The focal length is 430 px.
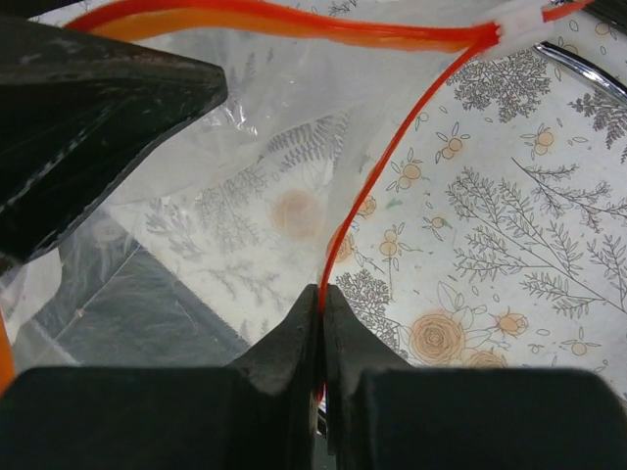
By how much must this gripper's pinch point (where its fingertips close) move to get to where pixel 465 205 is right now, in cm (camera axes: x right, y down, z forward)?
(10.9, -4.2, 16.0)

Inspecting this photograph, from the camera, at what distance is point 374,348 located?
0.09 m

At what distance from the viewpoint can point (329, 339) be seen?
0.10 meters

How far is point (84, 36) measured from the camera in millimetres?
98

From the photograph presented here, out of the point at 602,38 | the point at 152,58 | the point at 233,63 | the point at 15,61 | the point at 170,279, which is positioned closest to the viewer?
the point at 15,61

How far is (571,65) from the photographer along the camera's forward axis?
0.28m

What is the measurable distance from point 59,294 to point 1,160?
1.231 ft

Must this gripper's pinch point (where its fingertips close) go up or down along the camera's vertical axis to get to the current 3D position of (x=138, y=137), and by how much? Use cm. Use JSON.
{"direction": "up", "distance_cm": 4.8}

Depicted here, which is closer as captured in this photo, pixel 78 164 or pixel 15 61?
pixel 15 61

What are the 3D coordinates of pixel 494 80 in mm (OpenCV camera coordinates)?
(130, -111, 300)

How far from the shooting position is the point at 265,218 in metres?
0.36

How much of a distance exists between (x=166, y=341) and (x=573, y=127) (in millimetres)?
373

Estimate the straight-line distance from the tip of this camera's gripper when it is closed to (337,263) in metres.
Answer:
0.19

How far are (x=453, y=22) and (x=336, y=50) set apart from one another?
0.288 ft

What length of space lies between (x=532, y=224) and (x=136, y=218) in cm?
33.3

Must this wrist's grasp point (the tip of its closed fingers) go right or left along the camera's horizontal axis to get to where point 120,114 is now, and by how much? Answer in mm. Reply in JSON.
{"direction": "left", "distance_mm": 53}

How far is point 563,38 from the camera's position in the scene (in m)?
0.28

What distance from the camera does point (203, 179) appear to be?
0.37m

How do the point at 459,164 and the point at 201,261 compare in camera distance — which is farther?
the point at 201,261

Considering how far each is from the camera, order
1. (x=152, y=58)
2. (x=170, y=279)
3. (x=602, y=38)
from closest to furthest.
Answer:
(x=152, y=58) → (x=602, y=38) → (x=170, y=279)

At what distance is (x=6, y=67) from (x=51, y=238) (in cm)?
5.4

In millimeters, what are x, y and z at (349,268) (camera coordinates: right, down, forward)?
(29, 27, 337)

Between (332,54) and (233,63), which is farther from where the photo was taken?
(233,63)

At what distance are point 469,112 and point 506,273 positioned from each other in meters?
0.12

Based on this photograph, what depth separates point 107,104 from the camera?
106 mm

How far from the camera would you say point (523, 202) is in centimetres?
29.8

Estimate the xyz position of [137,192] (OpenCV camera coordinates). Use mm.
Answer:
(-161, -39, 392)
